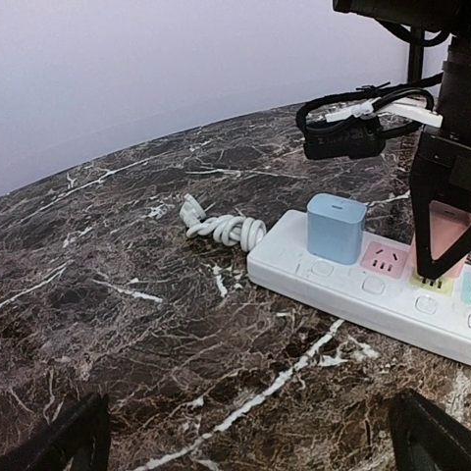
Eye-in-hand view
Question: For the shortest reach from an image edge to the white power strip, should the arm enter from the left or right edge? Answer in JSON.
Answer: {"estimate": "right"}

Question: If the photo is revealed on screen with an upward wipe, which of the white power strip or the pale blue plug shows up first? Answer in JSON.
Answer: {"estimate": "the white power strip"}

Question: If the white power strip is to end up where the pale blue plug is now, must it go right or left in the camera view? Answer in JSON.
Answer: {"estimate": "left"}

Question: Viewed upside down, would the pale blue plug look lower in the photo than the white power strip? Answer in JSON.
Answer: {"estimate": "yes"}

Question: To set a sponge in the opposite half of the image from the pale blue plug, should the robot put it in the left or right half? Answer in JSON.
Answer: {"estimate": "left"}

